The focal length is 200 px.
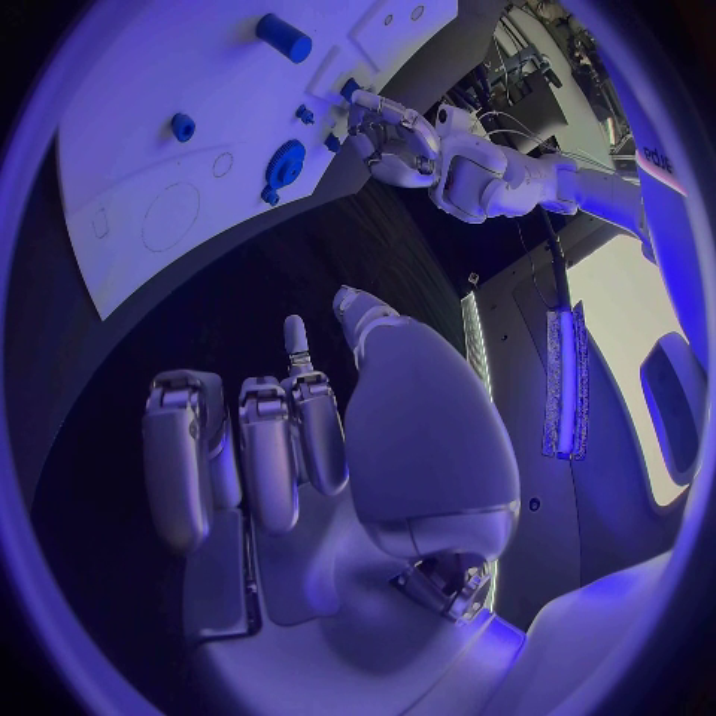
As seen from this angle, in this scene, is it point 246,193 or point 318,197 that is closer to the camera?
point 246,193

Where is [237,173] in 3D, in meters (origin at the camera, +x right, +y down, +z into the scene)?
(-0.122, -0.158, 0.160)

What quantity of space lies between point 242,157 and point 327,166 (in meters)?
0.224

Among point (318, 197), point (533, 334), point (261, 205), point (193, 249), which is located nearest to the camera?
point (193, 249)

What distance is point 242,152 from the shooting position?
0.142m

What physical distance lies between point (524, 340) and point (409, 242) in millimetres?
1416

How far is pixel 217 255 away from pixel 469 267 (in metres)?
2.921

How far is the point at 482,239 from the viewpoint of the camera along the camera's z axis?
2.134 m

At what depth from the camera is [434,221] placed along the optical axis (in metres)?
2.277

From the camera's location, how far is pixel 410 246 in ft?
6.590

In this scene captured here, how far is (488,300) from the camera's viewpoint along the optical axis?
2.147 metres

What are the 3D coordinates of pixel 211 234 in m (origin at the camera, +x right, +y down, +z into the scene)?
(-0.175, -0.122, 0.194)

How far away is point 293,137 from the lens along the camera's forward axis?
0.184 m

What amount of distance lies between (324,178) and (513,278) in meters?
2.601

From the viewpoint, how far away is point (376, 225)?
5.008ft

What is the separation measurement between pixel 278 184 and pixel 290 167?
26 millimetres

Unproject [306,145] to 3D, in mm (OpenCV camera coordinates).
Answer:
(-65, -239, 218)

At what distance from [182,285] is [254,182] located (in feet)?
0.495

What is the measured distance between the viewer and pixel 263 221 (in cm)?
30.6

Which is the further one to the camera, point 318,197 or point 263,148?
point 318,197

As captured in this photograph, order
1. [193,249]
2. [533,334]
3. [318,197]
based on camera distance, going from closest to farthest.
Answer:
[193,249] < [318,197] < [533,334]

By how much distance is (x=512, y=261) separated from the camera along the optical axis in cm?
207.5

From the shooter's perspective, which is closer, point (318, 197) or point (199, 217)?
point (199, 217)
